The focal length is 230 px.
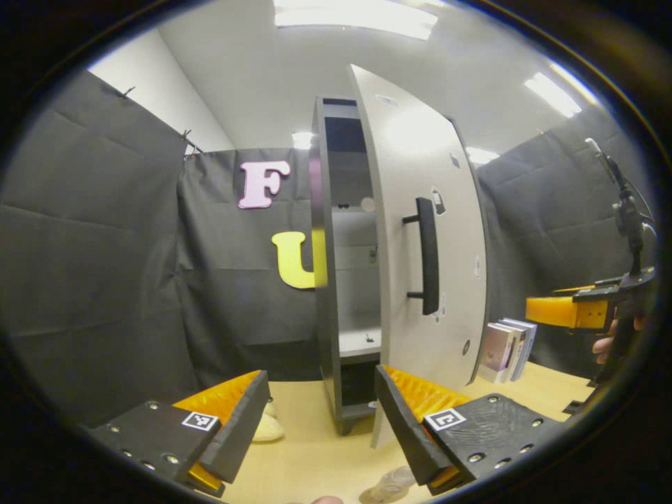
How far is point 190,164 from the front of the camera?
97.1 cm

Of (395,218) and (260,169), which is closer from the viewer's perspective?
(395,218)

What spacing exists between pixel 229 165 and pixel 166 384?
1261 millimetres

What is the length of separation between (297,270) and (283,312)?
219 mm

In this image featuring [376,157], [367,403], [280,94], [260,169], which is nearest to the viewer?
[376,157]

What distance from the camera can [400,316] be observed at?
23.3cm

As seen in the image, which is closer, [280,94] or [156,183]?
[156,183]

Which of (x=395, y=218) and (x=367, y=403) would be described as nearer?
(x=395, y=218)

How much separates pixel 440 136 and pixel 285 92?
7.097 ft

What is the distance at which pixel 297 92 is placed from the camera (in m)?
1.708

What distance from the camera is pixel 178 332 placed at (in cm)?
72.5

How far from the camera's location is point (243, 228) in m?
0.975

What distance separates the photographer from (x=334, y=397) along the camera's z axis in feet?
1.269

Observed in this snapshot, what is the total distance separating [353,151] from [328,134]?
0.172 metres

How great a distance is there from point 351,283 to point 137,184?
96.6 centimetres

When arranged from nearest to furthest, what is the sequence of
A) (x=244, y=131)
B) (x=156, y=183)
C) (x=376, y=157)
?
(x=376, y=157), (x=156, y=183), (x=244, y=131)

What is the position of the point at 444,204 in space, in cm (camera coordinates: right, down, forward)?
(17.7, -8.8, 32.5)

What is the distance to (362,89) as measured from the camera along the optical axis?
24.9 cm

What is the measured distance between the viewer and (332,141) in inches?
23.14

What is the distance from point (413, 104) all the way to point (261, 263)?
2.873 feet

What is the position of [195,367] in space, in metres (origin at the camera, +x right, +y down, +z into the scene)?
(-0.639, 0.608, 0.755)

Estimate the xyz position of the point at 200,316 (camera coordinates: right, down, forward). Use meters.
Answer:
(-0.600, 0.326, 0.830)

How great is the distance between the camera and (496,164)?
108.3cm
